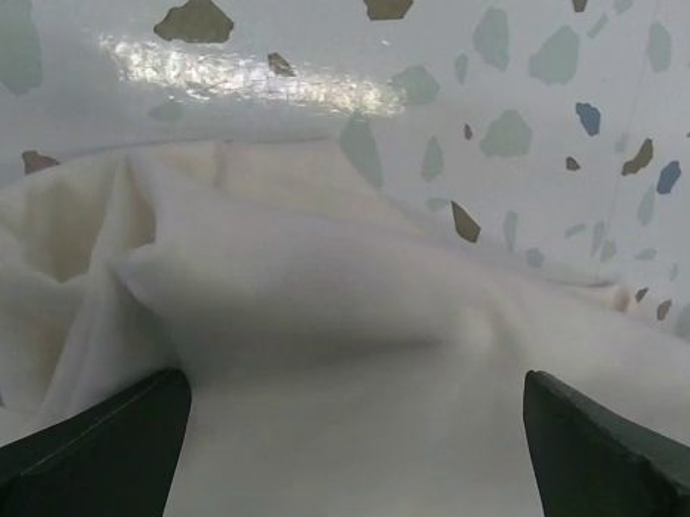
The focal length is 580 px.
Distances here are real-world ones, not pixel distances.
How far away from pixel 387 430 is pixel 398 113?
0.328ft

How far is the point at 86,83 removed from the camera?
14.4 centimetres

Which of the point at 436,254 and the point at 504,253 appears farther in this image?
the point at 504,253

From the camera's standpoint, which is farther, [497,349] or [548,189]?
[548,189]

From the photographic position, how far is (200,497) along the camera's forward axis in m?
0.164

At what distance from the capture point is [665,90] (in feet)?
0.738

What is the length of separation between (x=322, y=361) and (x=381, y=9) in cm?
10.3

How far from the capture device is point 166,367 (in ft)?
0.470

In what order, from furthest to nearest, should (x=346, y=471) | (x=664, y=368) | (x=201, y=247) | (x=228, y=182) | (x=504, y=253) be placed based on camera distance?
(x=664, y=368), (x=504, y=253), (x=346, y=471), (x=228, y=182), (x=201, y=247)

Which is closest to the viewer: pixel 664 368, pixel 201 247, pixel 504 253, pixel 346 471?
pixel 201 247

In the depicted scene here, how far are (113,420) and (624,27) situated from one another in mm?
211

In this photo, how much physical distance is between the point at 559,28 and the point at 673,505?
0.172m

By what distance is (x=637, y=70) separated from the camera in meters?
0.216

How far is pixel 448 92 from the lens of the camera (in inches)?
7.29

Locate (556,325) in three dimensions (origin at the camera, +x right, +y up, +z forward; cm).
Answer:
(7.6, -2.4, 20.2)

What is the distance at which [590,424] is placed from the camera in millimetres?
99

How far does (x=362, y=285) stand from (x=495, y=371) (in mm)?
66

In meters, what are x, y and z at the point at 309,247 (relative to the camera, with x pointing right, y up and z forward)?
(-0.009, 0.003, 0.146)

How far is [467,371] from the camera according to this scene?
18.3cm

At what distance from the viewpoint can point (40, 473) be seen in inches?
3.36

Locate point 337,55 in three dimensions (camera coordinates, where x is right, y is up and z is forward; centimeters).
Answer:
(-0.2, 5.8, 16.8)

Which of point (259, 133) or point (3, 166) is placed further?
point (259, 133)
